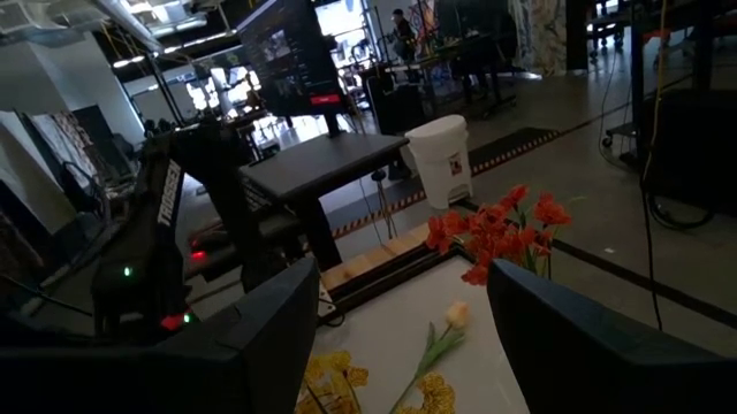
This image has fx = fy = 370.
How far away from the viewer does pixel (584,271) sit?
(1) 31.6 ft
(2) 10.5 ft
(3) 18.2 ft
(4) 6.0 ft
4
How far is pixel (567,194) away from pixel (533,246)?
(1) 17.8 ft
(2) 8.1 ft
(3) 39.1 ft
2
How far apart are pixel (35,77) and pixel (584,271) in real space, point to point?
(1) 11.6 ft
(2) 19.1 ft
2
Checking: how far is pixel (327,148) from my camera right now?
(1) 4.4 ft
(2) 1.1 ft
(3) 0.6 ft
(4) 2.2 ft
1
Calculate the distance from pixel (584,109) to pixel (327,148).
(1) 11.1 ft
(2) 20.2 ft
1
Estimate depth: pixel (533,246).
(1) 1.1 ft
(2) 0.6 ft
1
Less than 20 ft from the camera: is that where pixel (584,109) is?
(1) Yes
(2) No
1
